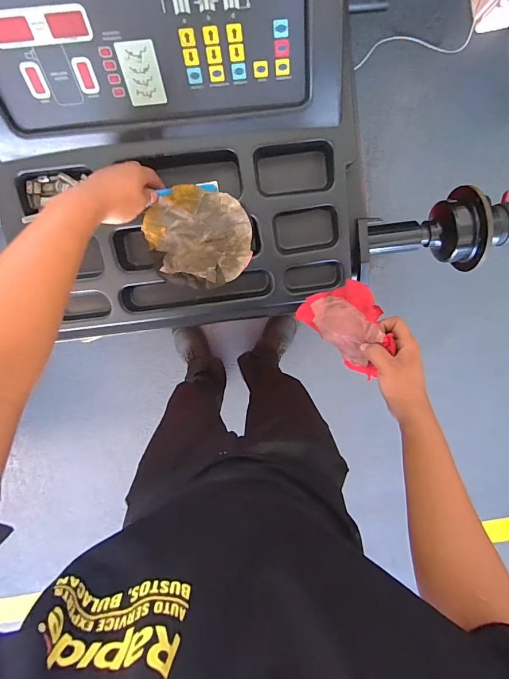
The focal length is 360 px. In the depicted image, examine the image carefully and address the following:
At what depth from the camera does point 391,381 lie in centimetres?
45.7

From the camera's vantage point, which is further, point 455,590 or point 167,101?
point 167,101

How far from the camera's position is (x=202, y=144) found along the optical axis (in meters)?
0.512

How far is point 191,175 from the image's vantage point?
1.820ft

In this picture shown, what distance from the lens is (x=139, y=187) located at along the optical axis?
460 mm

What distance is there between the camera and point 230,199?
52.9 cm

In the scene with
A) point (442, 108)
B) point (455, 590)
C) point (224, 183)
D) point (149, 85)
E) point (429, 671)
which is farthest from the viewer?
point (442, 108)

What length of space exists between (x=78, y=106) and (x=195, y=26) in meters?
0.193

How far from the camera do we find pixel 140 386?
4.975 ft

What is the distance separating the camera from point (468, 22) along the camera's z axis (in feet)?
3.695

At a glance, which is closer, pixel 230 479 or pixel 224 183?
pixel 230 479

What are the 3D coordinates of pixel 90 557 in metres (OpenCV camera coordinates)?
(-0.120, 0.159, 0.300)

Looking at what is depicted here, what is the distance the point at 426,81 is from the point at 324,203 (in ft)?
3.477

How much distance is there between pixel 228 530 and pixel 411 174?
4.402 ft

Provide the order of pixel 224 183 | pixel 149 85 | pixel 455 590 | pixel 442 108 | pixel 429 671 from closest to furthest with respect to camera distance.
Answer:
pixel 429 671 → pixel 455 590 → pixel 149 85 → pixel 224 183 → pixel 442 108

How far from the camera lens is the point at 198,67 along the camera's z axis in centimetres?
45.4

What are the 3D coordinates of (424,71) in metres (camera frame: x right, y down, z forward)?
(0.605, -0.952, 1.141)

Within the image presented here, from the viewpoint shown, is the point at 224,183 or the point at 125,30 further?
the point at 224,183

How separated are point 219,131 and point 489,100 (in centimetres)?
127.5

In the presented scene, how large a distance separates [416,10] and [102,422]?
6.415 feet

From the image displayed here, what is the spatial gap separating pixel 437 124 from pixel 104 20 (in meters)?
1.229

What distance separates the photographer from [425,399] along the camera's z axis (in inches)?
18.15

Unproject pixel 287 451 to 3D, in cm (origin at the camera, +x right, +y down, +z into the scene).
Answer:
(6.0, 18.1, 63.1)
